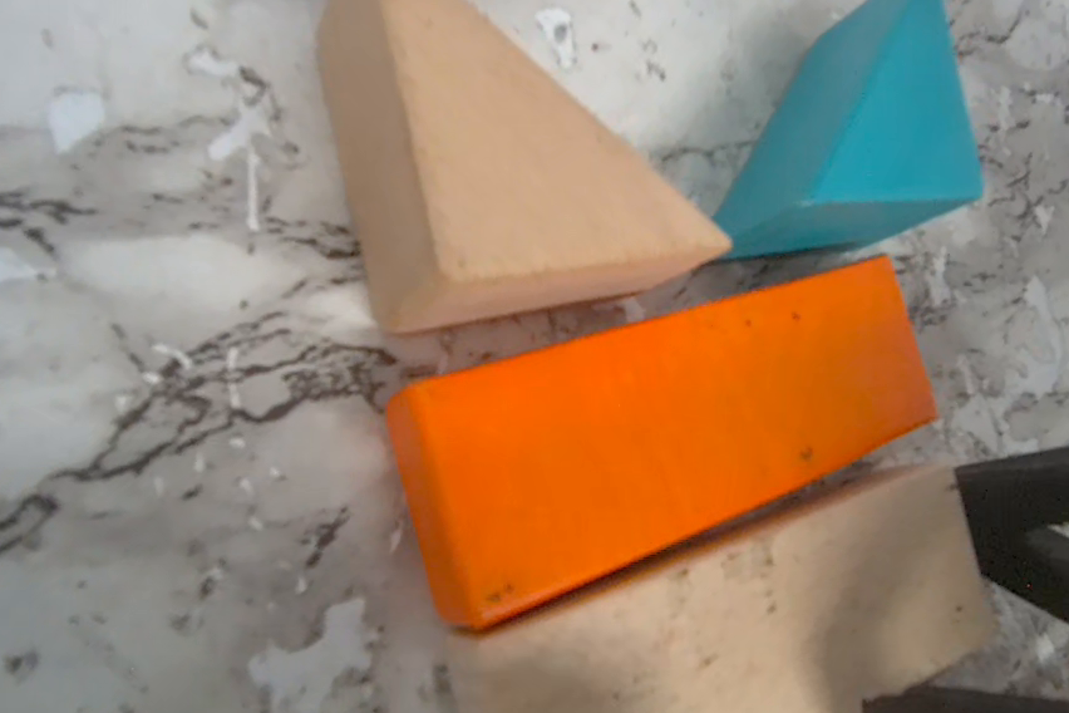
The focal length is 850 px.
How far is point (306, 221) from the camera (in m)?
0.113
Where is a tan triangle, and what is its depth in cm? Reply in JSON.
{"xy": [511, 207], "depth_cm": 9.6}
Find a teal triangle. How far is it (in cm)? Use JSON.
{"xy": [862, 161], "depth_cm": 12.5}
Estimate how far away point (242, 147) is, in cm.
11.0
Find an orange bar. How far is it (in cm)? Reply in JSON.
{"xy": [595, 448], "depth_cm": 11.2}
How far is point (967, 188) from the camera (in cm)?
13.6
